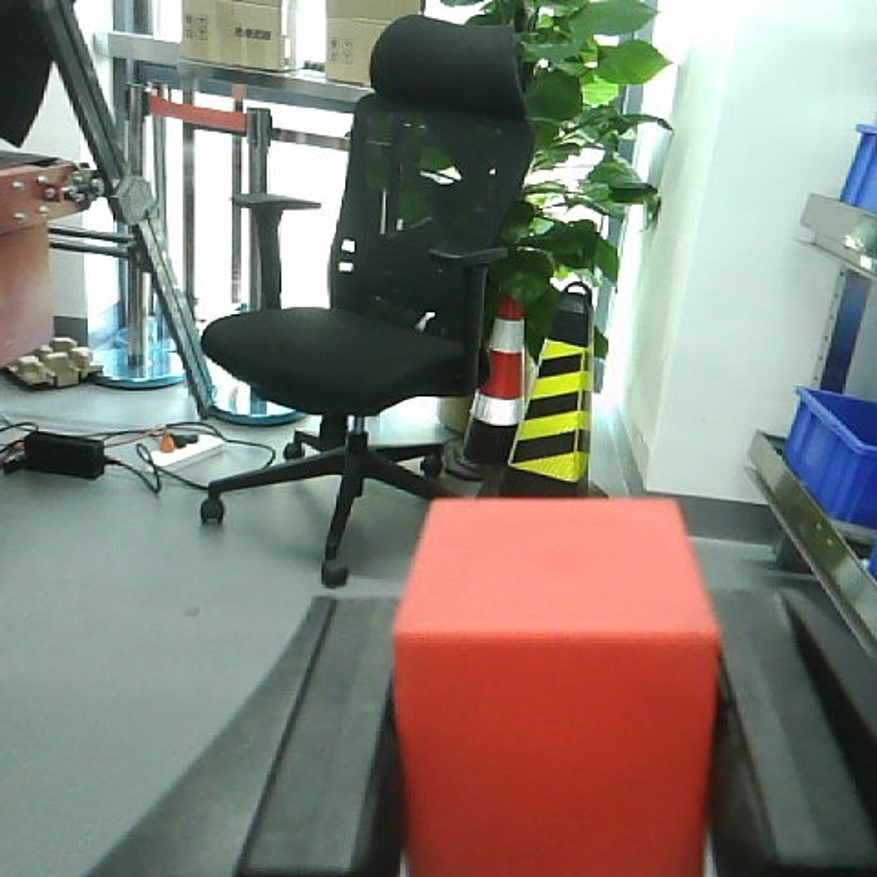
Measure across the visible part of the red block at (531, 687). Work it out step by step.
True size ≈ 3.0 cm
Edge pixels: (395, 687), (715, 687)
Size in the image = 715 - 395 = 320 px
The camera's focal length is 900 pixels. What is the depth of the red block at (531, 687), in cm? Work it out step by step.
Depth = focal length × true size / size in the image = 900 × 3.0 / 320 = 8.4 cm
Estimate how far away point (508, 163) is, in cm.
207.0
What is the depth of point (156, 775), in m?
1.35
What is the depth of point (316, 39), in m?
2.65
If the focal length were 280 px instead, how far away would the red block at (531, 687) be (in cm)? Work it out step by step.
Depth = focal length × true size / size in the image = 280 × 3.0 / 320 = 2.6 cm
